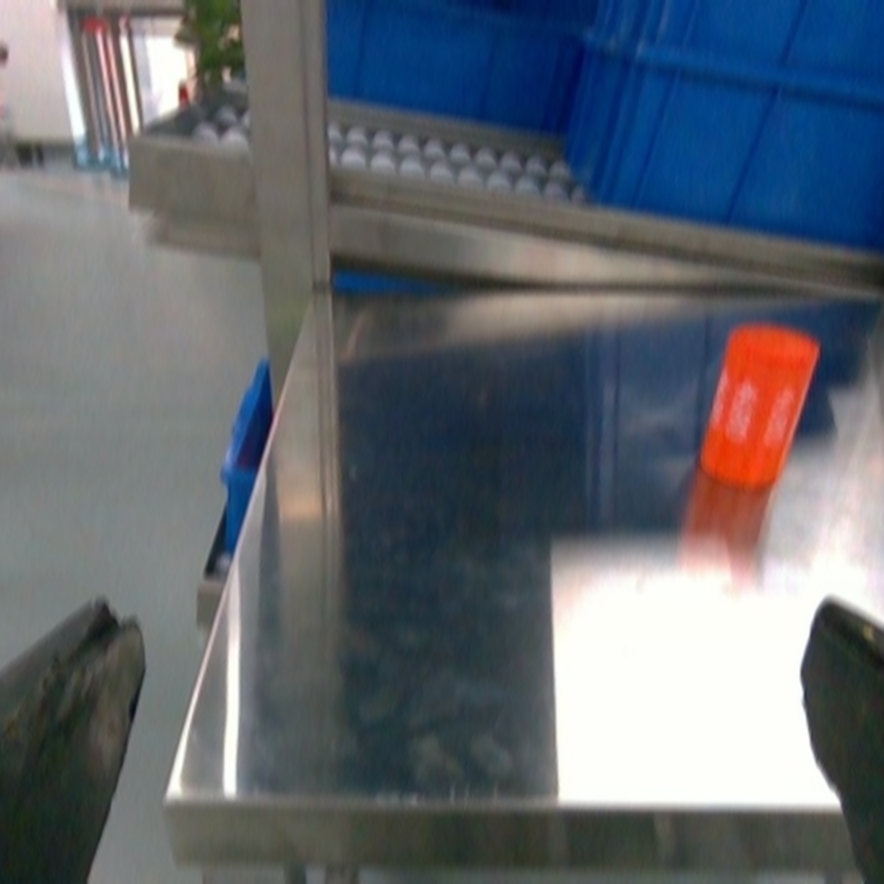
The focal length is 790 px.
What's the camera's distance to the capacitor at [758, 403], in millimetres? roughly 439 mm
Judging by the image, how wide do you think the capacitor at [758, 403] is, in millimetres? roughly 47 mm
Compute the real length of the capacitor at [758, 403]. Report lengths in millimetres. roughly 95 mm
